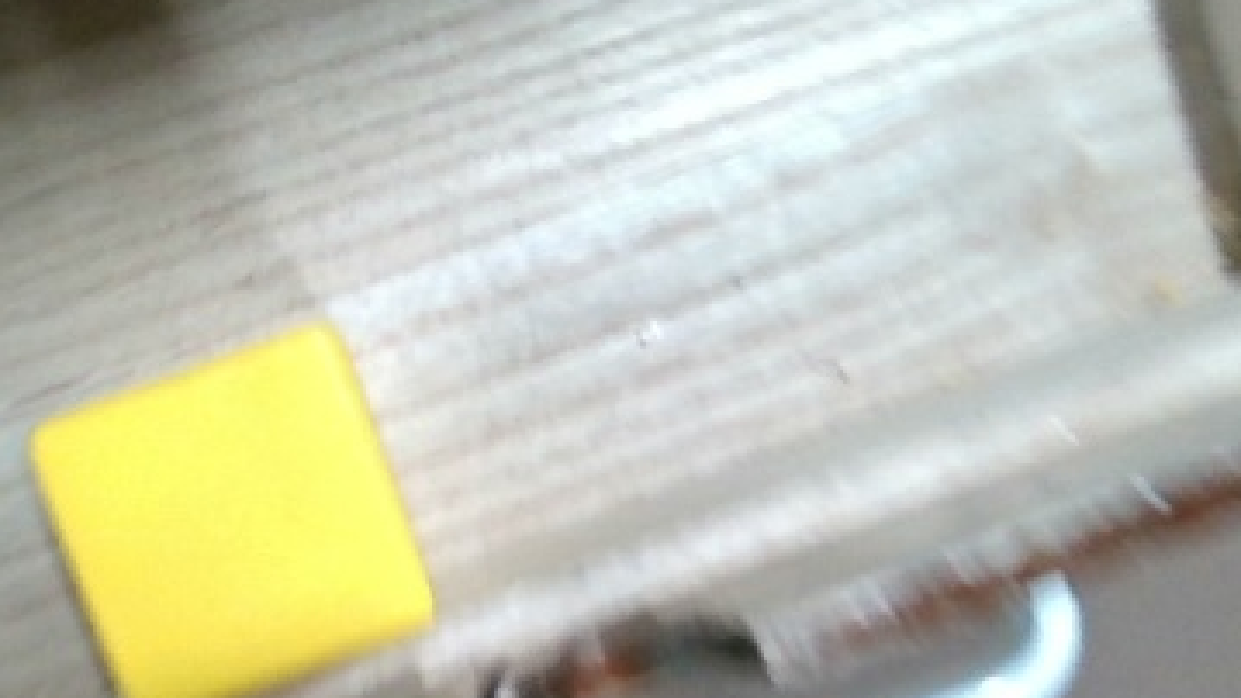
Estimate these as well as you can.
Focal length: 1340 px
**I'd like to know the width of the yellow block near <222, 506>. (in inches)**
roughly 2.0 inches

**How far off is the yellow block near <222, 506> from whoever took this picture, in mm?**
It's roughly 203 millimeters from the lens.

